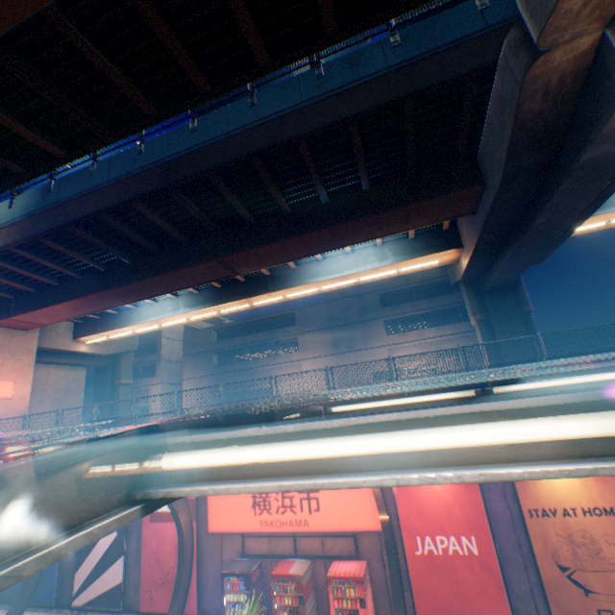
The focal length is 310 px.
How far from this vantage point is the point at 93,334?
75.5 ft

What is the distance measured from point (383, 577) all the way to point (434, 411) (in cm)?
1208

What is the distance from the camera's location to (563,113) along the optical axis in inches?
320

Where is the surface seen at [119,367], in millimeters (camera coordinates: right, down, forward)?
(-16858, 5389, 27594)

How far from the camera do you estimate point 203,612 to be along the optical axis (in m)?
11.3

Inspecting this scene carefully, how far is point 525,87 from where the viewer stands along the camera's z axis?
759 centimetres

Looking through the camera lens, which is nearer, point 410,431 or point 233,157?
point 410,431

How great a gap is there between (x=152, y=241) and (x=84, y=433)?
10.9 metres

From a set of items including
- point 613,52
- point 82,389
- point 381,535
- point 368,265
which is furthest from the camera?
point 82,389

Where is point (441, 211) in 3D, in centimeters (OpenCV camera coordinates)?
(551, -393, 1263)

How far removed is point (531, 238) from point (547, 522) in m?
10.1

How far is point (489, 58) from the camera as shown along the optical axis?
856 centimetres

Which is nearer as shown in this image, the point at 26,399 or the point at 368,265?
the point at 368,265

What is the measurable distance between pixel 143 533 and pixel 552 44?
20.2 m

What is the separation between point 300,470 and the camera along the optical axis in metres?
1.40

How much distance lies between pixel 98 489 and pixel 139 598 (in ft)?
53.1

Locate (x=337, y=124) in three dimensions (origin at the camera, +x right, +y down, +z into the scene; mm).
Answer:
(961, -5809, 9758)

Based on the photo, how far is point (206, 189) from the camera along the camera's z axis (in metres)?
12.3

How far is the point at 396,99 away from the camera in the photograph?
9195 millimetres

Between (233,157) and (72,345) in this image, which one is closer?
(233,157)

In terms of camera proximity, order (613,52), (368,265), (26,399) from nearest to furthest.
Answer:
(613,52)
(368,265)
(26,399)

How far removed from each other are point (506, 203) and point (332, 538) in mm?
13278

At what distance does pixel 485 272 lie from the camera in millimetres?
17828
